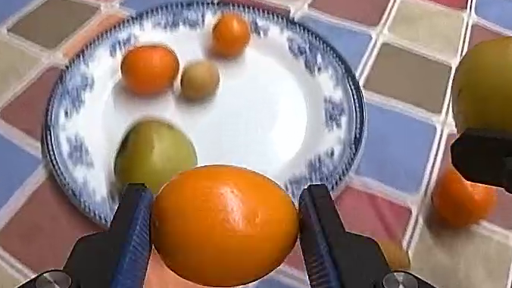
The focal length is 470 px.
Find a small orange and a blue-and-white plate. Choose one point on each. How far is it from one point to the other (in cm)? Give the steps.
Small orange: at (148, 67), depth ≈ 31.4 cm
Blue-and-white plate: at (283, 115), depth ≈ 31.8 cm
Offset in the image plane ≈ 9.7 cm
Depth offset = 31.8 - 31.4 = 0.4 cm
Total distance = sqrt(offset in the image plane^2 + depth offset^2) = sqrt(9.7^2 + 0.4^2) = 9.7 cm
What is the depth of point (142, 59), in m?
0.314
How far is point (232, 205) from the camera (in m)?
0.101
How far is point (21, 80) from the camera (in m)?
0.348
